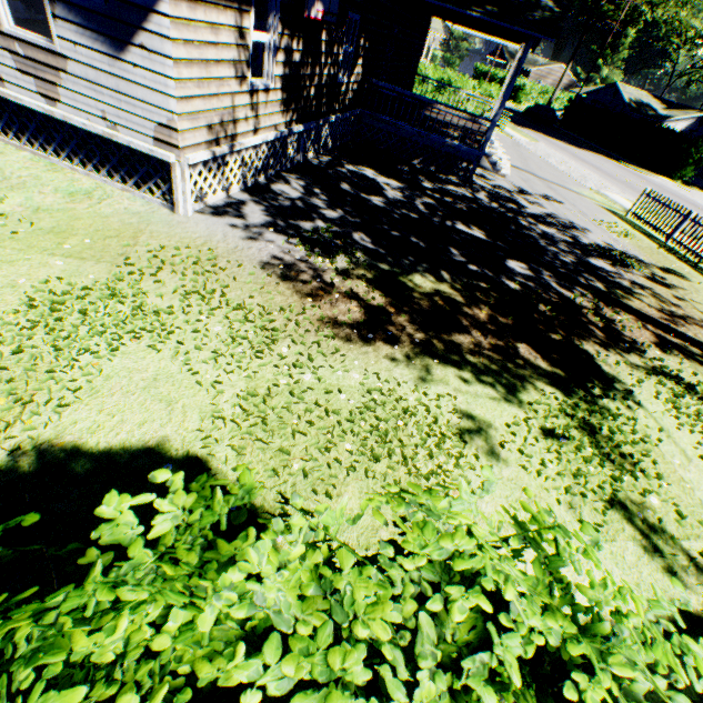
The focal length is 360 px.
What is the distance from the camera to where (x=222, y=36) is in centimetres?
589

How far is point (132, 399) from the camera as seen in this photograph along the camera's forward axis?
12.5 feet

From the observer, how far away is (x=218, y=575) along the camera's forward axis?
113cm

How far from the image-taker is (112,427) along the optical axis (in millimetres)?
3544

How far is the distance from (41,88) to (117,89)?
166 cm

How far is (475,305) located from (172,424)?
18.7 ft

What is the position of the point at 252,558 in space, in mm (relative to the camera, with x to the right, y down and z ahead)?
(-294, 613, 1054)

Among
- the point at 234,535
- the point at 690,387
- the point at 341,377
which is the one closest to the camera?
the point at 234,535

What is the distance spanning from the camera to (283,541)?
3.17m

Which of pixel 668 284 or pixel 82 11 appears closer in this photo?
pixel 82 11

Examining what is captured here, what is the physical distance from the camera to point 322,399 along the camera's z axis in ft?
14.5

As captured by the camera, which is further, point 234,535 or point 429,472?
point 429,472

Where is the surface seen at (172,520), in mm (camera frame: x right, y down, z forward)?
(-627, 591, 1244)

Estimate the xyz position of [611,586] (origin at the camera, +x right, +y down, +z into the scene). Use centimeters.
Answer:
(94, 85, 128)

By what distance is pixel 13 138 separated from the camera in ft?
23.2

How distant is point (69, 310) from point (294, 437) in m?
3.25

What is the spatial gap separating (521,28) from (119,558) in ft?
49.3

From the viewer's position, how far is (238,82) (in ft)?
21.9

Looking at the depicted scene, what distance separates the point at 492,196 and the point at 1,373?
47.2 feet

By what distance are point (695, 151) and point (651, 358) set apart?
34953 millimetres

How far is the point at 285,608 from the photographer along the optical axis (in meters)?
1.06

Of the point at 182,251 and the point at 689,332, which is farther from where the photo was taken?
the point at 689,332

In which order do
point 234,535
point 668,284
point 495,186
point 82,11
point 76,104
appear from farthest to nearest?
point 495,186, point 668,284, point 76,104, point 82,11, point 234,535
